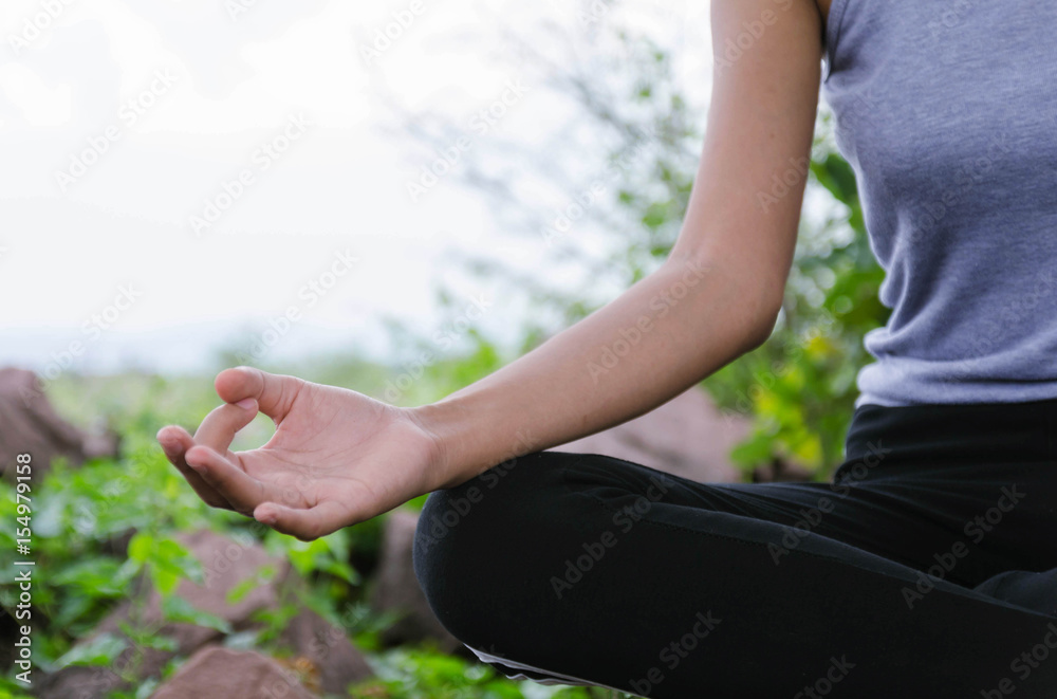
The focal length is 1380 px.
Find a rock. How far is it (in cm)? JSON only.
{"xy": [675, 440], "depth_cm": 157.0}
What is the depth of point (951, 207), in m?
0.727
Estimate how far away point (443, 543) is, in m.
0.634
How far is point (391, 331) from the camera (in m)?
1.931
